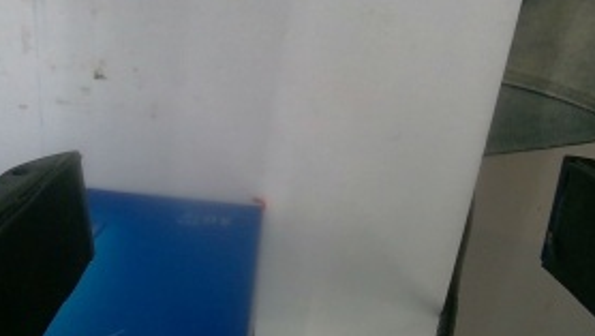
Can you tell how far the spot at <116, 56> is from the camera? In inches, please. Format: JSON
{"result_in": 11.3}
Could you estimate how far the spot at <360, 204> is from the camera? In inches, please. Format: JSON
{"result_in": 12.8}
I'm wondering how far the spot at <153, 170> is from the spot at <499, 200>. In inches, please. Format: JSON
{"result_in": 36.3}
Which lies at the greater depth: the spot at <536, 193> or the spot at <424, 195>? Format: JSON
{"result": "spot at <536, 193>"}
Give me the depth of the spot at <568, 118>. In inches, please. Format: JSON
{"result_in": 16.5}
Range to the spot at <153, 170>? In inches, please. Format: JSON
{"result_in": 12.3}
At what distance from the camera does the spot at <499, 200> appear? In inches, please. Format: JSON
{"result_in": 41.5}
